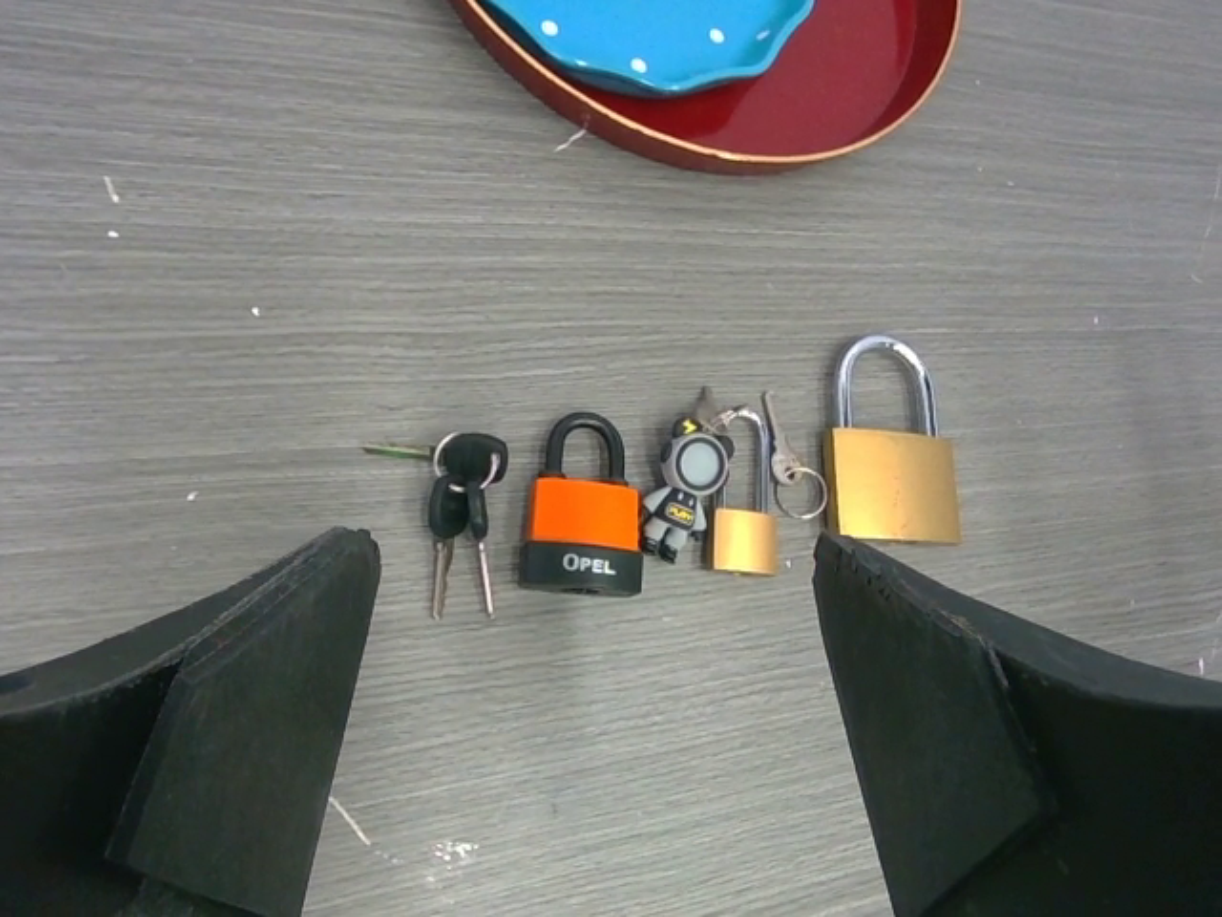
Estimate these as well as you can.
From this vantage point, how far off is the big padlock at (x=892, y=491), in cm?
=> 33.4 cm
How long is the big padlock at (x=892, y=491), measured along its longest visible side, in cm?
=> 9.9 cm
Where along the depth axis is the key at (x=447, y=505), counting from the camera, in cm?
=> 27.3 cm
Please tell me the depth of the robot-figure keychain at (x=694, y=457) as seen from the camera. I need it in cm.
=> 30.4 cm
